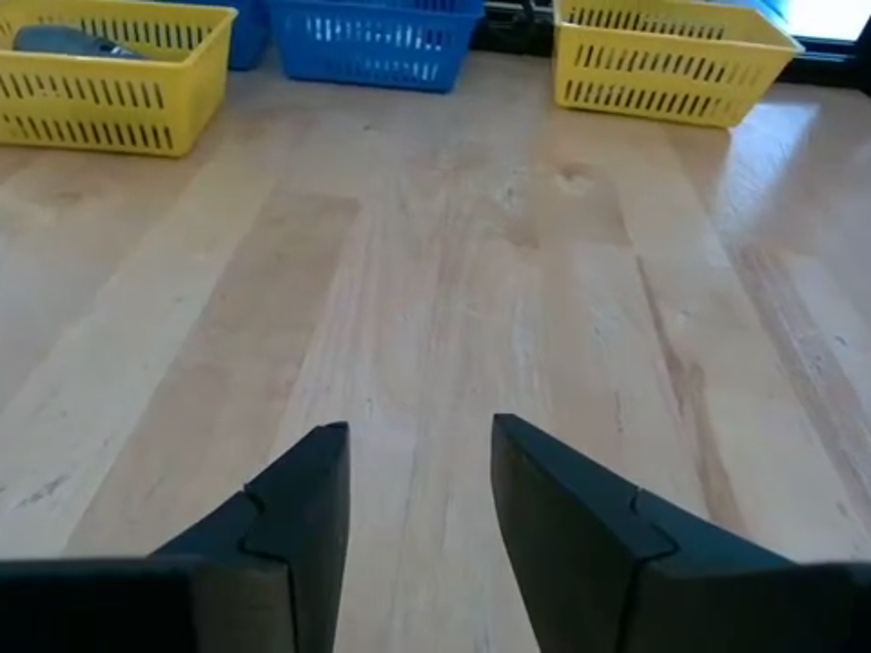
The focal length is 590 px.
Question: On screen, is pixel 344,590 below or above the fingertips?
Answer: Below

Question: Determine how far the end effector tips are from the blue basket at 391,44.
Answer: Approximately 0.376m

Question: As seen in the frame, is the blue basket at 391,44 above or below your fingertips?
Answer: Above

